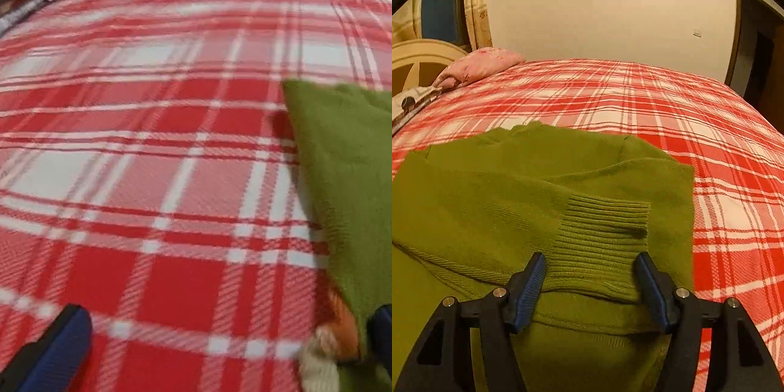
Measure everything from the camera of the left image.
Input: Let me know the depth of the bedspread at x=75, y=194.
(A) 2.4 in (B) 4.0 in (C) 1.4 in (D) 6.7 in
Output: D
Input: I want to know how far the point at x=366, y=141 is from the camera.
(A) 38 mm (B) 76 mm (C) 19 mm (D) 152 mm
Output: D
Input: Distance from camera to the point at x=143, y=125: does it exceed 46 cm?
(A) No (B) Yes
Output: A
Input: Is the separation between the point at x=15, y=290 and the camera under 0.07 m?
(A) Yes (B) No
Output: B
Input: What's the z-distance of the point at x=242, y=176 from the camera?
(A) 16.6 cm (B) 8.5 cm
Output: A
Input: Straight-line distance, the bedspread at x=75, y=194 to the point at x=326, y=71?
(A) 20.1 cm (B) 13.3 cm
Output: A
